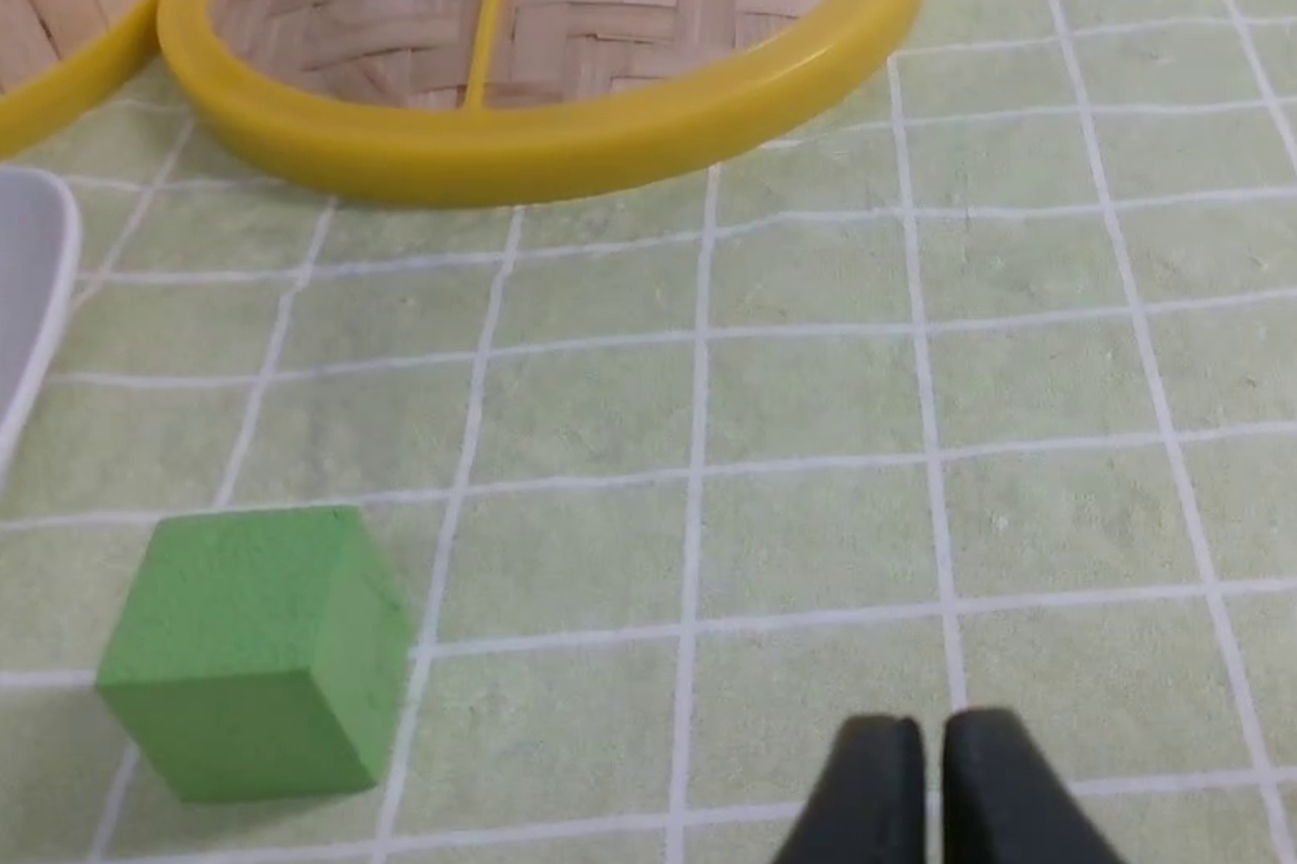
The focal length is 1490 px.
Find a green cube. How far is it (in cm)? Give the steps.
Pixel: (252, 668)
Opposite edges: (101, 665), (408, 646)
Span in pixels = √((408 - 101)² + (665 - 646)²) = 308 px
Real span ≈ 5.1 cm
Distance = focal length × real span / span in pixels = 1490 × 5.1 / 308 = 24.7 cm
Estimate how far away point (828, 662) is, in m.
0.268
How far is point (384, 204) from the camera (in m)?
0.381
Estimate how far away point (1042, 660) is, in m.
0.265
